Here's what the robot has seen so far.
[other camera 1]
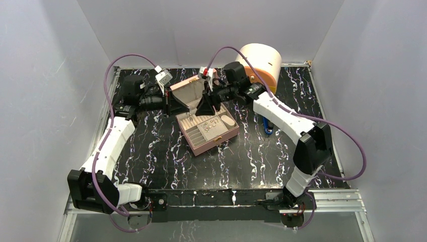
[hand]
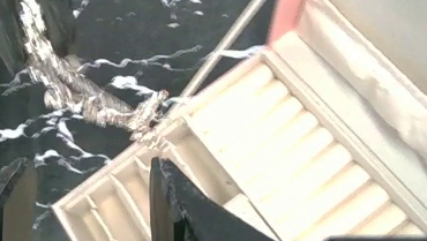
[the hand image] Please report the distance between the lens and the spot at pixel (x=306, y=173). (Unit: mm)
approx. 310 mm
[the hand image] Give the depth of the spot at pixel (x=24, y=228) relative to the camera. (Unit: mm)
approx. 122 mm
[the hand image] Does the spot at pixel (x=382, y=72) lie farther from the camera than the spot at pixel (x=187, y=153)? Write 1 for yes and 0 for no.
0
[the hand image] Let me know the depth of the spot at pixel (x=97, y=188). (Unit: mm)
approx. 313 mm
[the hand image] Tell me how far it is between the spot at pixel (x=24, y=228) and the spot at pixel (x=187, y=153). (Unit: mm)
approx. 199 mm
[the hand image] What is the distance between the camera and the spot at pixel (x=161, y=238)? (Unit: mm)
approx. 117 mm
